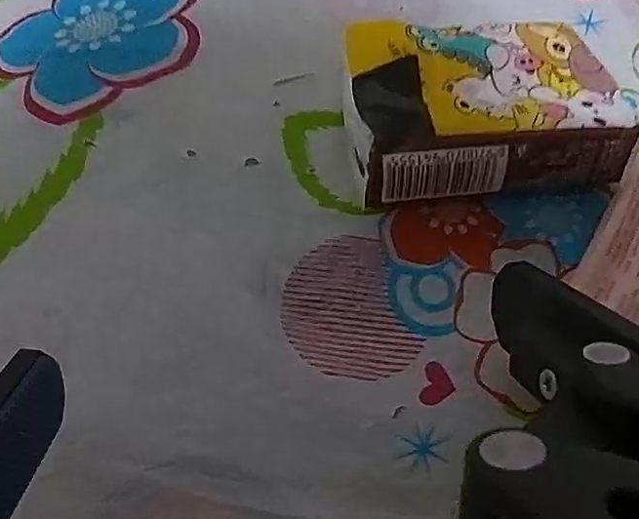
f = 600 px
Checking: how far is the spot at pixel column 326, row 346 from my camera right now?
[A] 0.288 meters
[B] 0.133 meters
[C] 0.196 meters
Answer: B
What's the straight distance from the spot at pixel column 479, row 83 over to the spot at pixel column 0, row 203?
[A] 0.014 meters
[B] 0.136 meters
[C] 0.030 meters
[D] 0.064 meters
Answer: B
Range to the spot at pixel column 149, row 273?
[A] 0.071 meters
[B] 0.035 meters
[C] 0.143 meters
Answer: C
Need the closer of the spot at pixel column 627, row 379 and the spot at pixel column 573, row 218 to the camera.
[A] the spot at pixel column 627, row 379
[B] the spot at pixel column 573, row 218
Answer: A
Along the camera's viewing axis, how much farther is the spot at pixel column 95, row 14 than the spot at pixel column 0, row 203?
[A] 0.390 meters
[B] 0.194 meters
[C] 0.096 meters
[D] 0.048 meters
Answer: D
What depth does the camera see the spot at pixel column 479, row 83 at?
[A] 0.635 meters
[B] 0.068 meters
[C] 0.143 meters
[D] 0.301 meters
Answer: C
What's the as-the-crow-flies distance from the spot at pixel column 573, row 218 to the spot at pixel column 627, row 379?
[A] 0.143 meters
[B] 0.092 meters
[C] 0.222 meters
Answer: B
